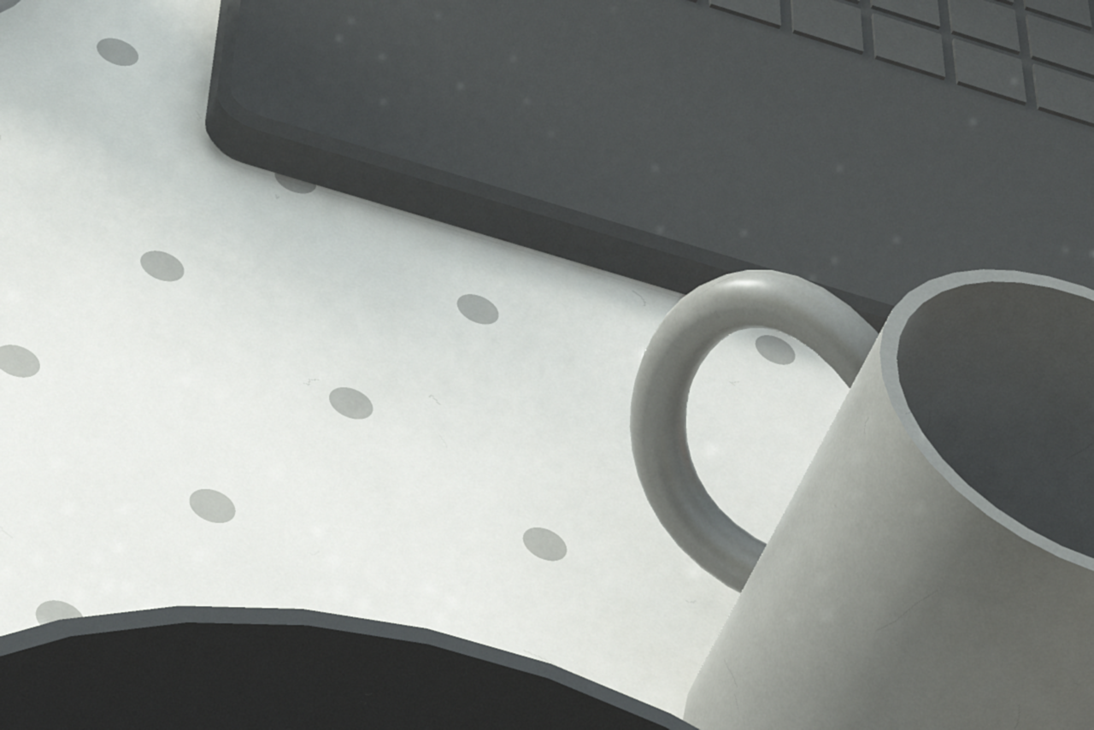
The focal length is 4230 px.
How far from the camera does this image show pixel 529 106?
846 mm

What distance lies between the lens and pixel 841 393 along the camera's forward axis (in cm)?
83.2

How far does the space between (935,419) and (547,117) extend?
0.457ft

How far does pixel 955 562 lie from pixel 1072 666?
0.086 ft

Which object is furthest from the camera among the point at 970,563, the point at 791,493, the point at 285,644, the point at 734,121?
the point at 734,121

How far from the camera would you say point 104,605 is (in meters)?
0.714

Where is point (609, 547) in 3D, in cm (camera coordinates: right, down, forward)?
(1.1, 3.3, 77.2)

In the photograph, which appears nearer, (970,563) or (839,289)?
(970,563)

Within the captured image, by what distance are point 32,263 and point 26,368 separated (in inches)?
1.16

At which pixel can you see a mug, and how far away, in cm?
[888, 521], 68.3 cm

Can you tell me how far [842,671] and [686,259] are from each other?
152 millimetres

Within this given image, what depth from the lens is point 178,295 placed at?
2.567 feet

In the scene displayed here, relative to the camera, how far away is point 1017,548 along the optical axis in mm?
669

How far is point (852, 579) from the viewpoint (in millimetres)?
692

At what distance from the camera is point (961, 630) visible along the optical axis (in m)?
0.681

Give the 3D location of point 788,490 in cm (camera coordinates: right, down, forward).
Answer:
(4.6, 2.4, 80.3)

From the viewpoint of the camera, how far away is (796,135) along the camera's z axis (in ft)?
2.863

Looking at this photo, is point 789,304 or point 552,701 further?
point 789,304
